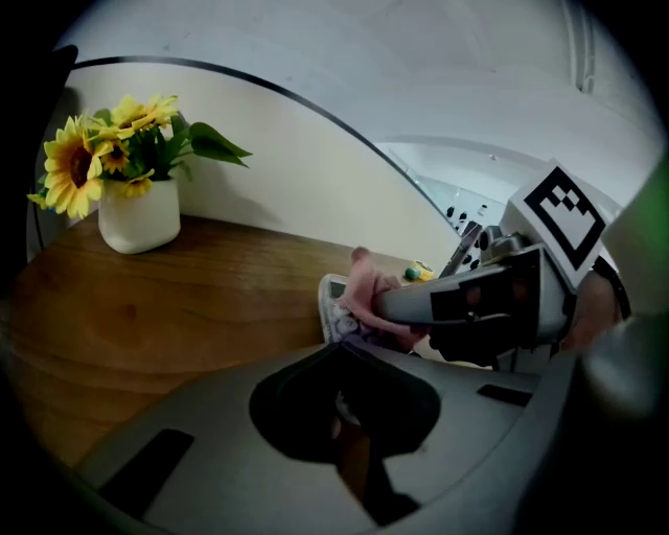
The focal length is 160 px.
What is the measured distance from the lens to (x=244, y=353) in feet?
0.327

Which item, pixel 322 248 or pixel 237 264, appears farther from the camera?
pixel 322 248

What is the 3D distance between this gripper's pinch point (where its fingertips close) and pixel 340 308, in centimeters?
4.4

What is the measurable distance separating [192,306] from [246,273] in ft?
0.250

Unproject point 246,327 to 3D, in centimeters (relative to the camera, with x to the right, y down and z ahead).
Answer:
(-7.8, 5.3, 11.9)

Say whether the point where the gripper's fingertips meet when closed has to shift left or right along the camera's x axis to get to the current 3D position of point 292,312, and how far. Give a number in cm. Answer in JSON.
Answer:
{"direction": "left", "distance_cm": 5.5}

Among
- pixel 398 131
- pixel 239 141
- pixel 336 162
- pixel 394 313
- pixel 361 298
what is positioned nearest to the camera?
pixel 394 313

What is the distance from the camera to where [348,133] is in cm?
28.5

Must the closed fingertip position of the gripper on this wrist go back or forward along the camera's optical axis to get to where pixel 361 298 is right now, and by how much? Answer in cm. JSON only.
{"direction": "forward", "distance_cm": 3.1}

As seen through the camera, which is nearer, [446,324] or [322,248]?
[446,324]

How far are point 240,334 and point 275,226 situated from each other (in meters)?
0.260

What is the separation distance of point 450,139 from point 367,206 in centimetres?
218.0

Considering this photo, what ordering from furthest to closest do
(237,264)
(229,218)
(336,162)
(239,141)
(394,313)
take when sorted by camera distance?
(336,162) → (229,218) → (239,141) → (237,264) → (394,313)

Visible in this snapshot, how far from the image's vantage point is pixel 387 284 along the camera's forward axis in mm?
145

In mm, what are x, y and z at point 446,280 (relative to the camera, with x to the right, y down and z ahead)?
(77, 11, 98)

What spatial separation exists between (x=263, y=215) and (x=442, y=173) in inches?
165.79

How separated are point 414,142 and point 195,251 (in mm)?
2897

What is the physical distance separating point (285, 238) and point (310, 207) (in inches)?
3.69

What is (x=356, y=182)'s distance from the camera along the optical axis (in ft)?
1.187

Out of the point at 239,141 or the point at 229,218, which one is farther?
the point at 229,218

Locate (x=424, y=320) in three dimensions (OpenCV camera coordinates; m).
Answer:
(0.063, 0.040, 0.102)

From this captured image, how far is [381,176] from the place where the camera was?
383 millimetres

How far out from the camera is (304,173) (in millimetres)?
295

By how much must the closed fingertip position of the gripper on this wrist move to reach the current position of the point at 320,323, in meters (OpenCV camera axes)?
(-0.026, 0.009, 0.053)

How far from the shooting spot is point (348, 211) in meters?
0.395

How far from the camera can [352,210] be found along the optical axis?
399 mm

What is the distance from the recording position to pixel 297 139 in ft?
0.820
